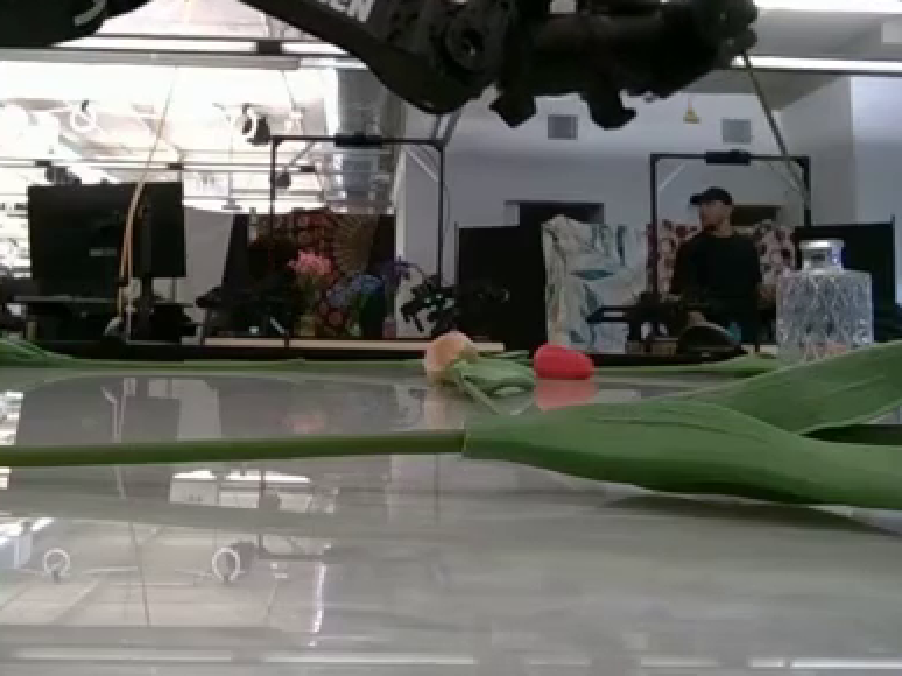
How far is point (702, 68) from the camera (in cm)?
54.6
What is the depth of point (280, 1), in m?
0.481
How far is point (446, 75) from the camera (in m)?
0.486
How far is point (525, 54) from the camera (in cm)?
51.1
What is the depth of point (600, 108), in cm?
62.3
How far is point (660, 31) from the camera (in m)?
0.535
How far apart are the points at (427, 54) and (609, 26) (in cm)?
13.9
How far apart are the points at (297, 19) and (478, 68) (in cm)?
12.3
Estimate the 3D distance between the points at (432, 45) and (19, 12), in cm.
24.3
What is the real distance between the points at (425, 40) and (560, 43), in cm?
9.9
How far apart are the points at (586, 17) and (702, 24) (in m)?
0.076
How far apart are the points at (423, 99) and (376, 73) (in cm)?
3.7
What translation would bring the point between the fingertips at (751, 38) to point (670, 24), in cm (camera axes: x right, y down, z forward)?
-8.3, 0.5, -5.3
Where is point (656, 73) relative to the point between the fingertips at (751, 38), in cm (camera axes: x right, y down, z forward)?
-9.1, 3.8, -4.7
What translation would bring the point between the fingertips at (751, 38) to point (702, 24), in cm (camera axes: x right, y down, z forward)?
-7.7, 1.7, -9.3
